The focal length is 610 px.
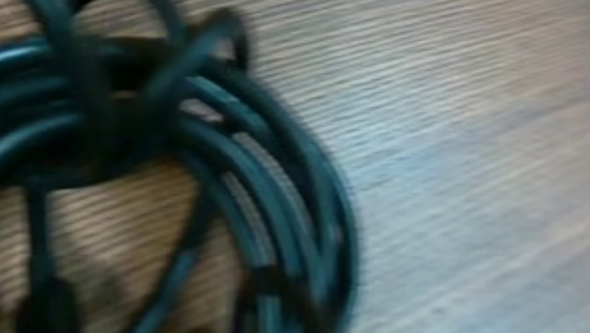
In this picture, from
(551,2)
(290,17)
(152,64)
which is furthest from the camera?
(551,2)

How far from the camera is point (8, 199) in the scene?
0.429 ft

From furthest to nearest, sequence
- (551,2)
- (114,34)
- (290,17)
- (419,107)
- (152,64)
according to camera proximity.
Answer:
(551,2)
(419,107)
(290,17)
(114,34)
(152,64)

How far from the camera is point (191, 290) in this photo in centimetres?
15.1

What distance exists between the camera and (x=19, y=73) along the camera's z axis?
11.4 cm

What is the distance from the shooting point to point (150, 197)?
0.487ft

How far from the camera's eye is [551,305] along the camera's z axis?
0.221m

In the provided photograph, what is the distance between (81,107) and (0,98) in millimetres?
15

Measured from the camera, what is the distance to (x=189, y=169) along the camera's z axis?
0.465ft

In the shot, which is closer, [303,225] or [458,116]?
[303,225]

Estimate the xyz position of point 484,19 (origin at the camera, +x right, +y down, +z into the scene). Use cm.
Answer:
(6.2, -4.8, 21.5)

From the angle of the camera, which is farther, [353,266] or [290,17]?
[290,17]

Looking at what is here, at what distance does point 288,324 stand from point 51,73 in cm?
7.4

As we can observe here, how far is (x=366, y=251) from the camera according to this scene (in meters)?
0.181

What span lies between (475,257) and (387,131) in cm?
5.2

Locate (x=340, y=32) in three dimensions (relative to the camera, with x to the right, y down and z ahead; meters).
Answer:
(0.013, -0.038, 0.184)

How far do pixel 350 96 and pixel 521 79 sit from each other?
74mm

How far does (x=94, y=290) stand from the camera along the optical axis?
0.455 ft

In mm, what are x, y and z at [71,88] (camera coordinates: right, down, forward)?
(-42, -15, 113)

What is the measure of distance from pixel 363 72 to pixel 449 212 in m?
0.053

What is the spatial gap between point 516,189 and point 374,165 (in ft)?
0.199

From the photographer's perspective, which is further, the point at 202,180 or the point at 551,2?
the point at 551,2

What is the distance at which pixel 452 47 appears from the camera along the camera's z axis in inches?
8.14
